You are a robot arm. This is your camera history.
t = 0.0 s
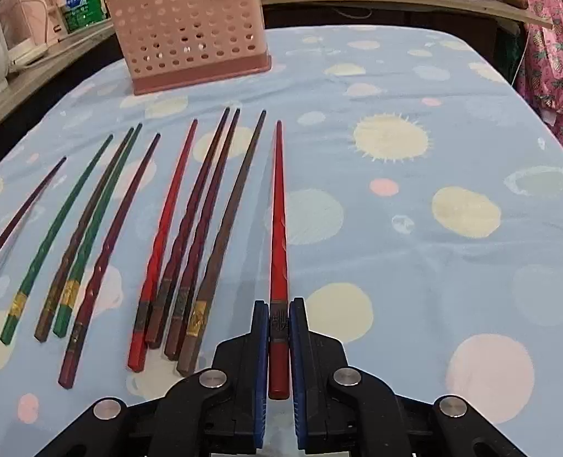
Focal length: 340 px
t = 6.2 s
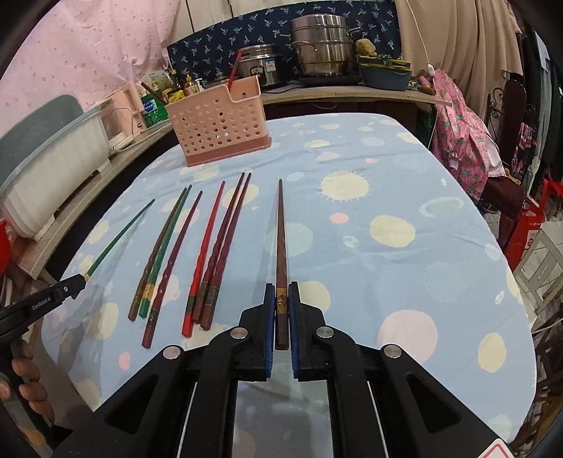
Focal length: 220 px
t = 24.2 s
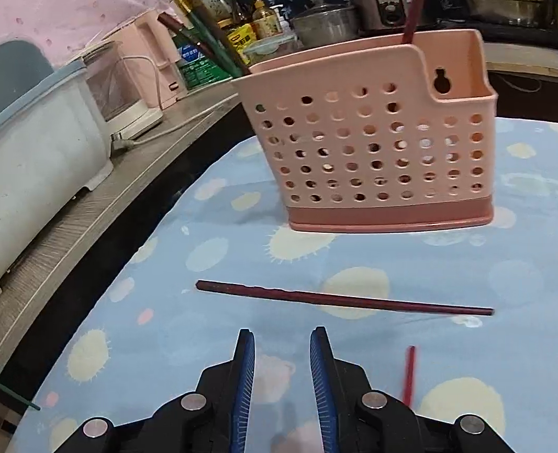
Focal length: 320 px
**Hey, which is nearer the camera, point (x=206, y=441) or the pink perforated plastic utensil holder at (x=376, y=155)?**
point (x=206, y=441)

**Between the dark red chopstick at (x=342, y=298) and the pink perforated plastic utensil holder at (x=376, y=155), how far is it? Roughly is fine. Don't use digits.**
four inches

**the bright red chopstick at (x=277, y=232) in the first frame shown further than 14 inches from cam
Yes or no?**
no

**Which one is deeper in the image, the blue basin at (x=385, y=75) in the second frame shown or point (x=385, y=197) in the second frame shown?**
the blue basin at (x=385, y=75) in the second frame shown

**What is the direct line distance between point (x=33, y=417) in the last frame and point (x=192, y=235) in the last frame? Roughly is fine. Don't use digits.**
eleven inches

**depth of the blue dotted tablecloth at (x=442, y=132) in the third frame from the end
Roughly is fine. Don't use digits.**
ten inches

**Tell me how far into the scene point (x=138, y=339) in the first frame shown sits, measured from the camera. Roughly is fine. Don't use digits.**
six inches

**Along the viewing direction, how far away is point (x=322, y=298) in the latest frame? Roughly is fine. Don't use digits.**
nine inches

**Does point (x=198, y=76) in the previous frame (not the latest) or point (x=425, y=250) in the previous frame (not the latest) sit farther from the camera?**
point (x=198, y=76) in the previous frame (not the latest)

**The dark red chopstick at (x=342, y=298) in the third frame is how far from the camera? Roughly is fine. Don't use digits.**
nine inches

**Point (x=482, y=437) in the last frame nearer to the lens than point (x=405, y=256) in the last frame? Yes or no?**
yes

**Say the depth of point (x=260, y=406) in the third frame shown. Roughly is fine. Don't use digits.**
seven inches

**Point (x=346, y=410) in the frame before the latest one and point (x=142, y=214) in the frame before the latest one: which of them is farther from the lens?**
point (x=142, y=214) in the frame before the latest one

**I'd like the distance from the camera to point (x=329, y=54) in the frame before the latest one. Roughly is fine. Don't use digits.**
twenty-seven inches

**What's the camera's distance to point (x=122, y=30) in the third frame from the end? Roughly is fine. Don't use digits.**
thirteen inches

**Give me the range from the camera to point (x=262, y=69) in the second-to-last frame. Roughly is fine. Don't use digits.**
thirty-two inches

